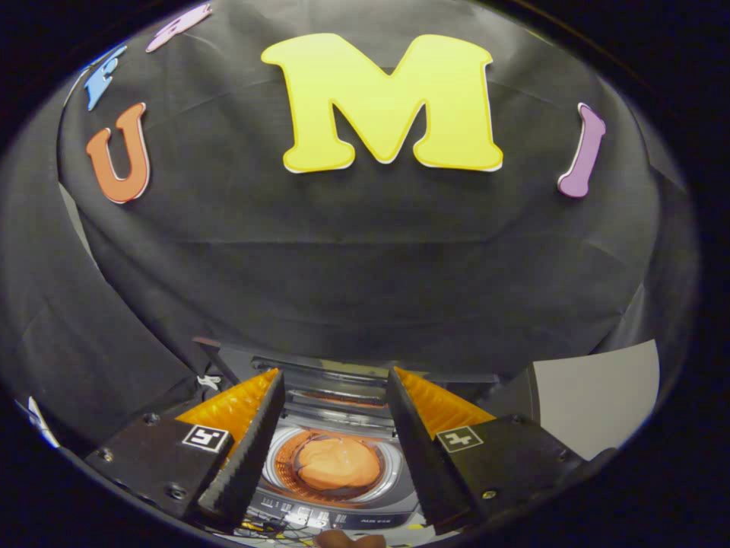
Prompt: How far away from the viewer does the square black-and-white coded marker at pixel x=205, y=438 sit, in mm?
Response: That's 54 mm.

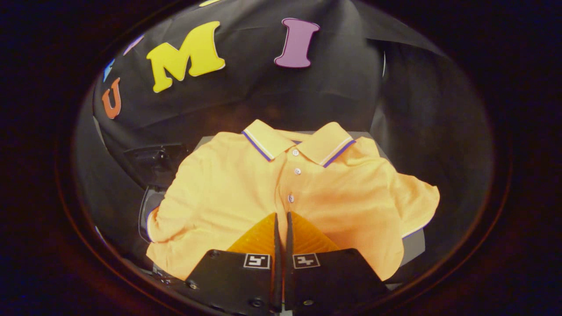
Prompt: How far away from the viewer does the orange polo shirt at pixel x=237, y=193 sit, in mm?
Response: That's 158 mm.

